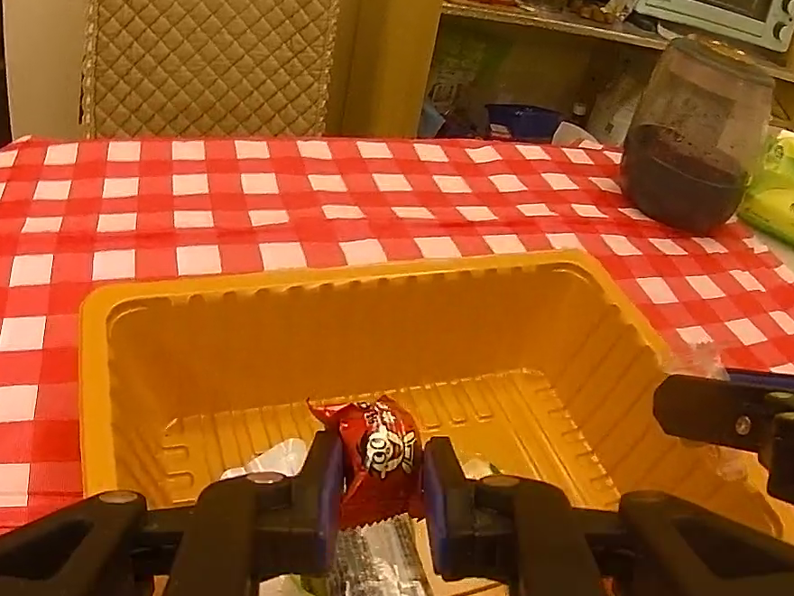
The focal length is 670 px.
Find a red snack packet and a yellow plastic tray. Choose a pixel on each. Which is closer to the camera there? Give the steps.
Red snack packet: pixel (382, 438), depth ≈ 14.6 cm
Yellow plastic tray: pixel (527, 360), depth ≈ 38.5 cm
Depths: 14.6 < 38.5
Closer: red snack packet
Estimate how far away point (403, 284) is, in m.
0.34
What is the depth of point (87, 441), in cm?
22.4
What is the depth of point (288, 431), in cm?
32.5
